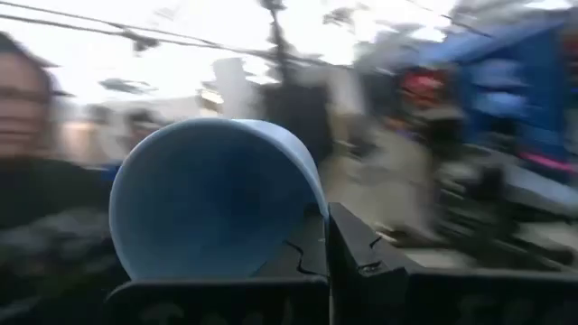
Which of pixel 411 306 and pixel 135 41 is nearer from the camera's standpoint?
pixel 411 306

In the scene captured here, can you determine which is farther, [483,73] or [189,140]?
[483,73]

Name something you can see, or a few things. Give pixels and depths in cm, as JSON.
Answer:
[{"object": "blue cup", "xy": [217, 195], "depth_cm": 15.7}]

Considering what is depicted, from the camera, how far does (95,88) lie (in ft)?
10.818

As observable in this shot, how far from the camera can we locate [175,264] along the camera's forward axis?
0.124 m

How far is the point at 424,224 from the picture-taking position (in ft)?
3.556

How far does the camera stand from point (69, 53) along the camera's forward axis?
312.9 cm

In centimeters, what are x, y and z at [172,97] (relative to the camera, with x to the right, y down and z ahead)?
(-144.5, -83.1, 360.6)

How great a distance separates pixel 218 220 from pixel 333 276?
8.5cm

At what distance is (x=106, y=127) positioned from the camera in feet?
11.161

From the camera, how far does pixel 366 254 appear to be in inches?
2.65

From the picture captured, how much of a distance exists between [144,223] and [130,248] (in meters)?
0.011

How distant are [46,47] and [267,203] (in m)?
4.036

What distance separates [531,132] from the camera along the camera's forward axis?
2.771 feet

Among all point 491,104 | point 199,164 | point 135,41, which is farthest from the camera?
point 135,41

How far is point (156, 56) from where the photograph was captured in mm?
3446

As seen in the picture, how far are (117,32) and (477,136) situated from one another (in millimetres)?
3665

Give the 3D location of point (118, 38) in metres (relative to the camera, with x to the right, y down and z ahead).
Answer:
(-1.929, -1.420, 3.269)
